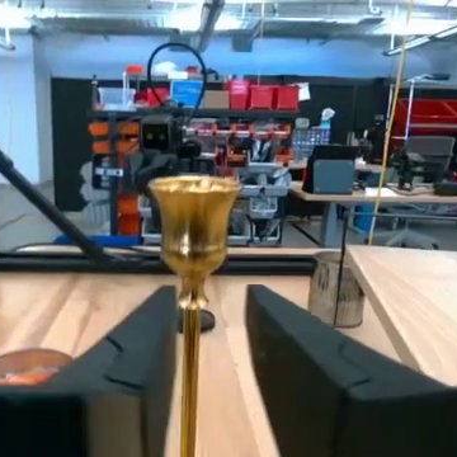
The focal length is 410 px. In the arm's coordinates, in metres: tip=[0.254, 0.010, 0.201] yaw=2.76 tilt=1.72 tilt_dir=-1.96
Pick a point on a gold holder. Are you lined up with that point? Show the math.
Gold holder: pixel (196, 198)
Spot straight below the gripper: (209, 300)
Error right in the image ≈ -0.004 m
Error up in the image ≈ -0.006 m (measured in the arm's xy plane; from this camera angle, the point appears above the landing spot)
Image right, in the arm's axes = (cos(yaw), sin(yaw)) = (cos(2.76), sin(2.76)) = (-0.928, 0.372)
Image up, in the arm's axes = (-sin(yaw), cos(yaw)) = (-0.372, -0.928)
Move = error right * image right + error up * image up = -0.004 * (-0.928, 0.372) + (-0.006) * (-0.372, -0.928) = (0.006, 0.004) m
Target = tip + move = (0.254, 0.010) + (0.006, 0.004) = (0.260, 0.014) m
Distance to move = sqrt(0.006^2 + 0.004^2) = 0.007 m
Lined up (within 0.02 m)? 0.007 < 0.02, so yes
